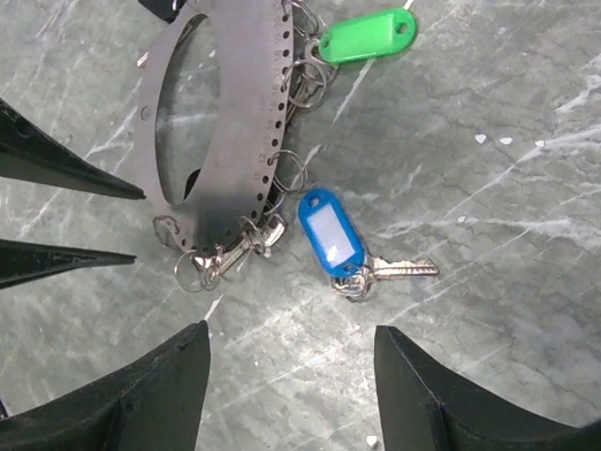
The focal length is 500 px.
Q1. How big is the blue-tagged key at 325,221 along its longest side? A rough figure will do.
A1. ~5cm

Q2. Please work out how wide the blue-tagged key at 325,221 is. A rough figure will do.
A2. ~2cm

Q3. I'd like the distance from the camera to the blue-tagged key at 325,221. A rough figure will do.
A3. ~25cm

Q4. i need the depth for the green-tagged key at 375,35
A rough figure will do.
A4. ~24cm

